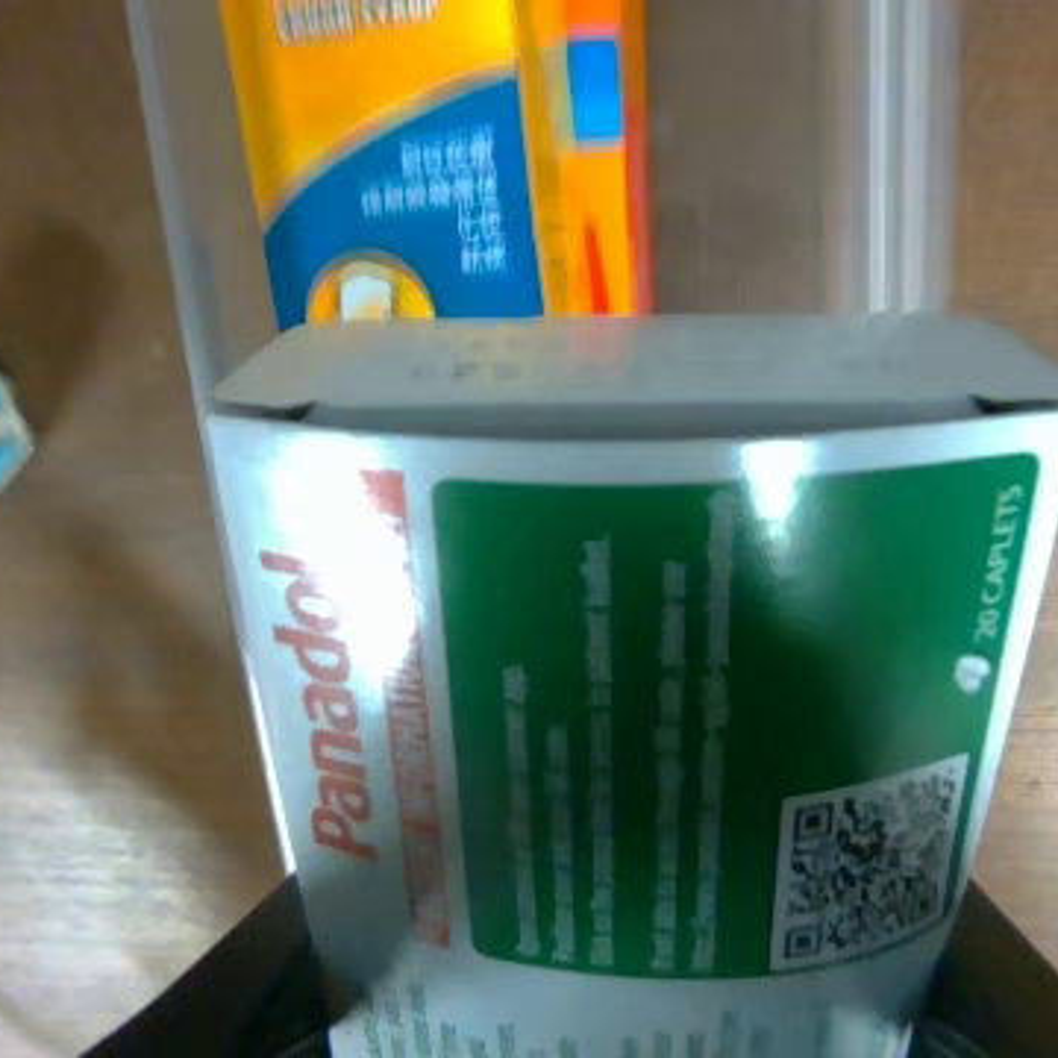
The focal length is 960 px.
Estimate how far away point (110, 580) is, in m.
0.316
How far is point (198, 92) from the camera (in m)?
0.269
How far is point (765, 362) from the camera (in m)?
0.063
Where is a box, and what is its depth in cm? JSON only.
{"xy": [639, 553], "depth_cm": 5.6}
